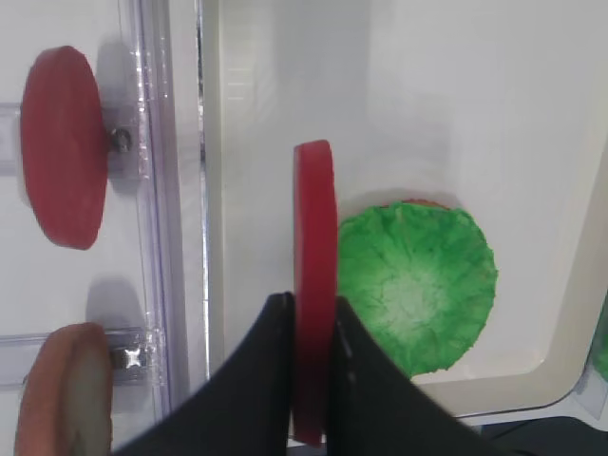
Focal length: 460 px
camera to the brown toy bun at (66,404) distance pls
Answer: 19.5 cm
